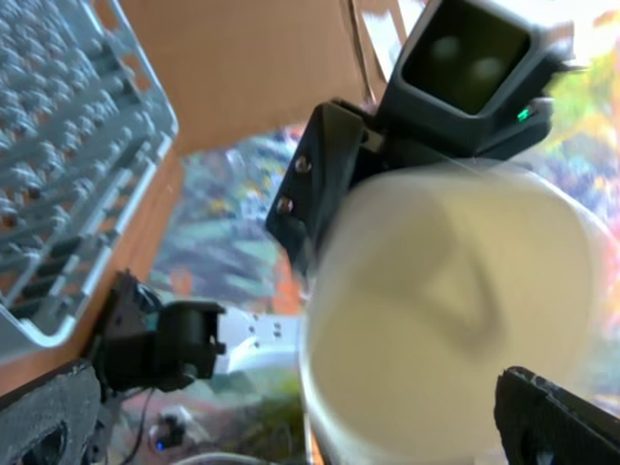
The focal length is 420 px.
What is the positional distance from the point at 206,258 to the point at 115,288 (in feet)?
1.791

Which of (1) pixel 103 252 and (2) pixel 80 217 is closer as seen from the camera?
(1) pixel 103 252

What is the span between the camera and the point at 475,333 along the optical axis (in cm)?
13.7

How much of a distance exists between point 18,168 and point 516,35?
483mm

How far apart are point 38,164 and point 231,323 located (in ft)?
0.940

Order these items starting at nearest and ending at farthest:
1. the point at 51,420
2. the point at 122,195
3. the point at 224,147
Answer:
the point at 51,420
the point at 122,195
the point at 224,147

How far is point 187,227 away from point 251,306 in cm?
31.6

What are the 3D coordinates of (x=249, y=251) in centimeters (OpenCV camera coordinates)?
(-15.9, 4.9, 110.2)

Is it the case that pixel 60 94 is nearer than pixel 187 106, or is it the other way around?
pixel 60 94

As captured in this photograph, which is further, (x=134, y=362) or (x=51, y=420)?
(x=134, y=362)

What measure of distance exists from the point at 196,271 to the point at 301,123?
0.506 meters

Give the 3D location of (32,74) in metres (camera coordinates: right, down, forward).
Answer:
(-0.332, -0.189, 0.489)

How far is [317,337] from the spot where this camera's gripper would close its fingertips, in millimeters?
46

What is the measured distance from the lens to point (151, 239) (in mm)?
728

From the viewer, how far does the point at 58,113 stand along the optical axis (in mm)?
519

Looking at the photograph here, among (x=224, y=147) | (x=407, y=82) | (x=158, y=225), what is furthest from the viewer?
(x=224, y=147)

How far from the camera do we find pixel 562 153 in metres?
0.940

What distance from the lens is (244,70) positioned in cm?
82.4

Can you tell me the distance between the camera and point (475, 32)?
0.511ft

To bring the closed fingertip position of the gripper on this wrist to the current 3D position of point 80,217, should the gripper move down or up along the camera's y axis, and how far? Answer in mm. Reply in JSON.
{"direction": "up", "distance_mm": 51}

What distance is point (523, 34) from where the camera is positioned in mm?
152

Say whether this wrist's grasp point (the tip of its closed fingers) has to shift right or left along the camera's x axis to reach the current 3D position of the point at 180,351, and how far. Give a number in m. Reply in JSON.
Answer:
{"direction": "left", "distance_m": 0.130}

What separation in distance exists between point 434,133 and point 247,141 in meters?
0.776

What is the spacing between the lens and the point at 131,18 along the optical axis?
2.484 feet

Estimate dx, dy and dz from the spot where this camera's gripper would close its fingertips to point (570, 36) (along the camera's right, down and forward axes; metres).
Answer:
(0.101, -0.107, 0.064)

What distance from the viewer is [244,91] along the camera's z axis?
33.38 inches

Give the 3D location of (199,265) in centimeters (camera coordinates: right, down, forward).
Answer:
(-29.8, 8.9, 112.3)
